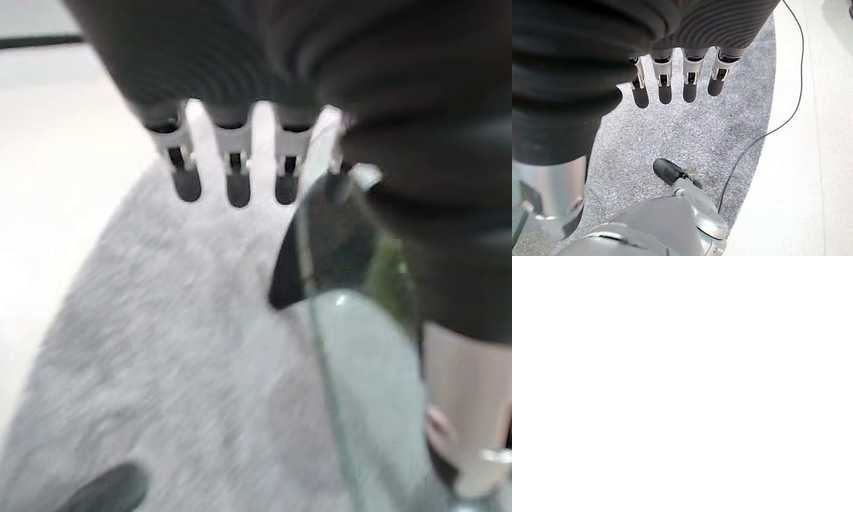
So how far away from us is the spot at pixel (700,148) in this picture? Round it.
66 cm.
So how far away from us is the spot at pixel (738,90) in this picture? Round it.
73 cm.
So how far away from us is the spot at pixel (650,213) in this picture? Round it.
16 cm.
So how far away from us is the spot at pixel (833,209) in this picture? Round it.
62 cm.
